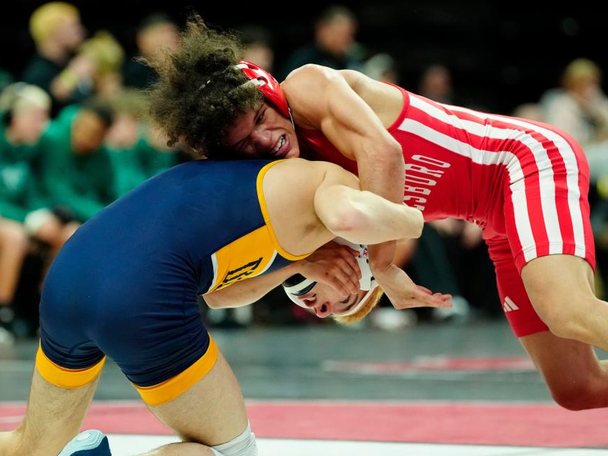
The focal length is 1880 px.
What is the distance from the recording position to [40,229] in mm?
12903

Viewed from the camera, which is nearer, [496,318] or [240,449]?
[240,449]

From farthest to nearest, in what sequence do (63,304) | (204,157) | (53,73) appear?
(53,73) > (204,157) > (63,304)

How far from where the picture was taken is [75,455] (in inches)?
166

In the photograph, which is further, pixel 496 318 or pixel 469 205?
pixel 496 318

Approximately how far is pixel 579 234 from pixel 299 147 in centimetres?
91

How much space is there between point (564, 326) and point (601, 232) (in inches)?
506

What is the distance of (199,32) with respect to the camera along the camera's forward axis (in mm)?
5449

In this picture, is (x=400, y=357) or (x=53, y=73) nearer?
(x=400, y=357)

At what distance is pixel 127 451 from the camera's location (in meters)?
5.72

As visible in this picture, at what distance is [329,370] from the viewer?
1013 centimetres

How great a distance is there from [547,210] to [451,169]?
2.05 ft

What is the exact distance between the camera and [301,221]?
15.6ft

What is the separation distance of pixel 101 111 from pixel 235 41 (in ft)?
25.5

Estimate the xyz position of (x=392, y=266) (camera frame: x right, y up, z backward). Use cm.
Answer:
(25, -11, -537)

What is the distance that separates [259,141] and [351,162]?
0.54m

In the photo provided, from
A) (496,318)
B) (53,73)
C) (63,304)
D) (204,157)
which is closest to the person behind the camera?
(63,304)

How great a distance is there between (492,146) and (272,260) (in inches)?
48.0

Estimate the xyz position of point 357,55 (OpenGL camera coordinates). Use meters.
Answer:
(0.47, 1.52, -16.52)

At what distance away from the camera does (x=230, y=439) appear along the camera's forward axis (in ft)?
15.1

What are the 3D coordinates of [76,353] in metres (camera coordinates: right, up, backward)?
(-0.57, -0.31, -4.69)

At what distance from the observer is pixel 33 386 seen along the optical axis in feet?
16.0

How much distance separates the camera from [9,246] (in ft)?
41.3
